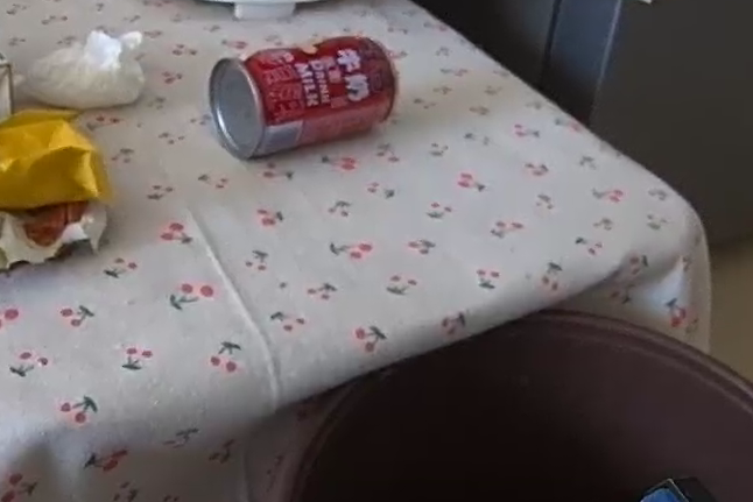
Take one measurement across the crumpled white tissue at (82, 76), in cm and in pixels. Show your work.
True size ≈ 4.0 cm
Endpoints: (82, 39), (82, 111)
Size in the image = 111 - 39 = 72 px
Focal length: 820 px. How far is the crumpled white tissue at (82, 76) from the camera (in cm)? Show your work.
Distance from the camera = focal length · true size / size in the image = 820 · 4.0 / 72 = 45.6 cm
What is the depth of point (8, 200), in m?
0.326
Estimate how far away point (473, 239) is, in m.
0.369
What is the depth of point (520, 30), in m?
0.698
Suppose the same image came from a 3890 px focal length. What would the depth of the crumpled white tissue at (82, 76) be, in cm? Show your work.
Distance from the camera = focal length · true size / size in the image = 3890 · 4.0 / 72 = 216.1 cm
